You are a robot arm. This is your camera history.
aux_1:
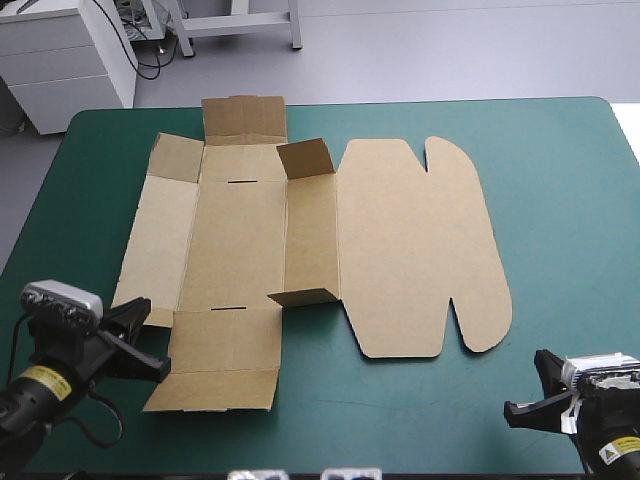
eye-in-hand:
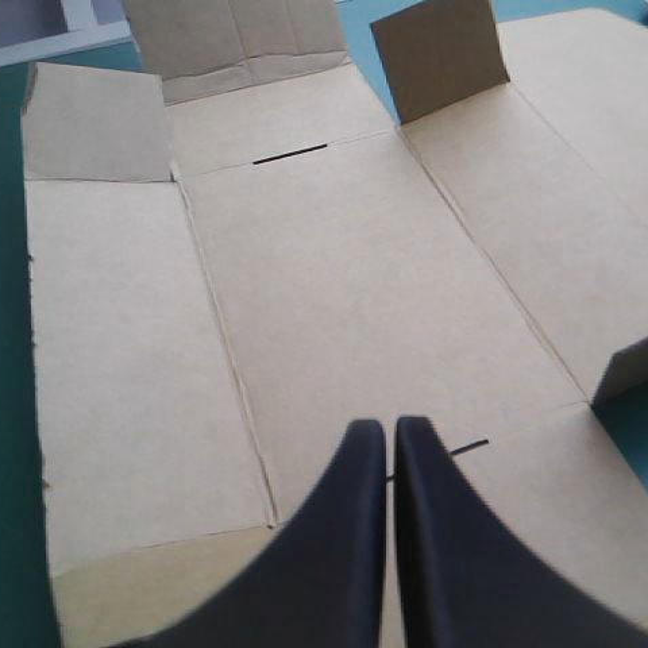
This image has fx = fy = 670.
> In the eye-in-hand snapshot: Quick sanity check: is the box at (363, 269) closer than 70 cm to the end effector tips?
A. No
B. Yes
B.
